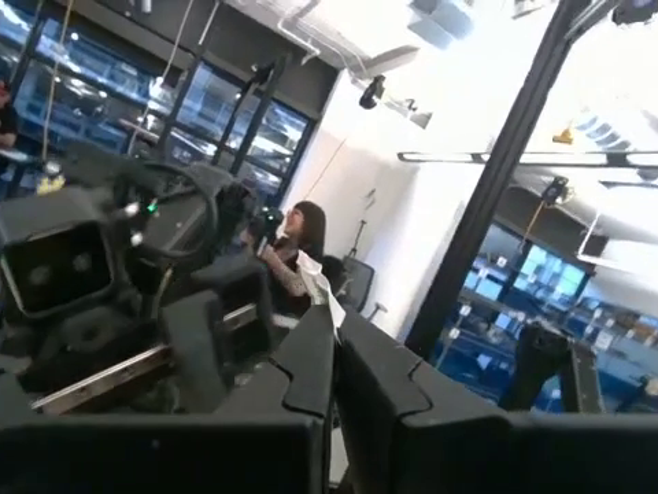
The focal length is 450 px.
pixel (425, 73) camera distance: 4.05 m
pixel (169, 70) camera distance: 4.42 m
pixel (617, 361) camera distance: 5.02 m
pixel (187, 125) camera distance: 4.54 m
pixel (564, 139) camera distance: 2.60 m
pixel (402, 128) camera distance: 4.68 m
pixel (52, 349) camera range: 0.19 m
